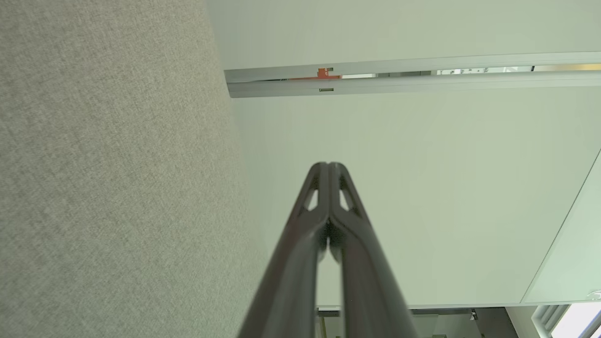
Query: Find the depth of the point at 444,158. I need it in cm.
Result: Its depth is about 79.3 cm.
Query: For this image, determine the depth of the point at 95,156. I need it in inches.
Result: 6.9 in from the camera.
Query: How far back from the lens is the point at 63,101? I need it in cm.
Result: It's roughly 15.5 cm from the lens.
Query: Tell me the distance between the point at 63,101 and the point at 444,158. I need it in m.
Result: Straight line: 0.818 m.
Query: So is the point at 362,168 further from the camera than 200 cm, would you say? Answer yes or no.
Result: no
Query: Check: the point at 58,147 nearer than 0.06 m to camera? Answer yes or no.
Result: no
